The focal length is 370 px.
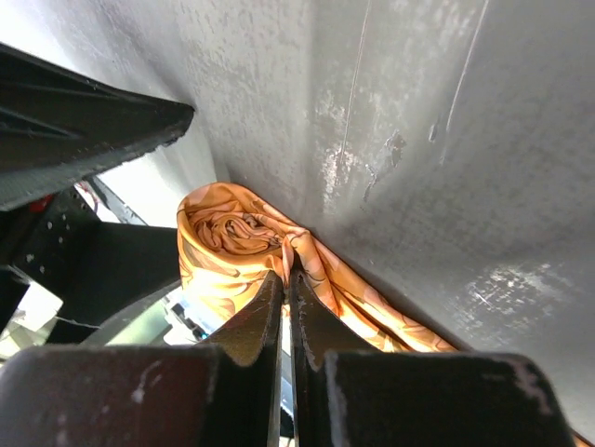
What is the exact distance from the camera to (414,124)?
69 millimetres

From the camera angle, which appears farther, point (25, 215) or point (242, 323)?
point (25, 215)

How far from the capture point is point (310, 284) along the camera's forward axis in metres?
0.131

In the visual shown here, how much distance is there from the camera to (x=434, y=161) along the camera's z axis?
72 millimetres

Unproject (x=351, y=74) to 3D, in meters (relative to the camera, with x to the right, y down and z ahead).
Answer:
(0.011, -0.030, 0.072)

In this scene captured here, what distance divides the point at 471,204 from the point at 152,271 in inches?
6.58

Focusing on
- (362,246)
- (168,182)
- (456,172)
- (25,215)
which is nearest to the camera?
(456,172)

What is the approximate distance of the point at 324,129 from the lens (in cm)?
8.9

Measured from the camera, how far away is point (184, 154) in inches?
6.72

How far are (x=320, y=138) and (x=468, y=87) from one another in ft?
0.133

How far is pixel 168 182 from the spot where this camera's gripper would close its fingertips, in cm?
11.9

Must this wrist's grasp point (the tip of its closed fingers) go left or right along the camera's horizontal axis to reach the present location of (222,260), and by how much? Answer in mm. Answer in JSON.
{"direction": "left", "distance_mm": 24}

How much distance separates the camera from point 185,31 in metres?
0.102

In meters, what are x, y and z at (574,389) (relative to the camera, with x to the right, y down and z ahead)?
(0.069, 0.040, 0.089)

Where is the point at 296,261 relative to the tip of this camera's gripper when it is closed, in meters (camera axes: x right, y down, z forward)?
(0.003, -0.007, -0.012)

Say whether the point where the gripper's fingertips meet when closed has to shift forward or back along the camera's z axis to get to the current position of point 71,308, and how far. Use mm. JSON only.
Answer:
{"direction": "forward", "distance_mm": 35}

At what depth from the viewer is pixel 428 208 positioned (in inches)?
3.23

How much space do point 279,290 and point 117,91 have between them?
0.298ft

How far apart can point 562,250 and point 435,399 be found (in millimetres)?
51

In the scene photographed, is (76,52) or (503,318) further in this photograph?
(76,52)

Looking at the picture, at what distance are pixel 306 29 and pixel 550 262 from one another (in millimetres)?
66

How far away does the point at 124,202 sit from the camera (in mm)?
450

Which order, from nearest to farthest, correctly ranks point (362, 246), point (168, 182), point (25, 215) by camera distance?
point (362, 246) < point (25, 215) < point (168, 182)

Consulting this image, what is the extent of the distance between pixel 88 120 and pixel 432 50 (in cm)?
11.3

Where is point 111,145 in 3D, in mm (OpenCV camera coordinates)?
(-61, -26, 118)

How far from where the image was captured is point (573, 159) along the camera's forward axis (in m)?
0.054
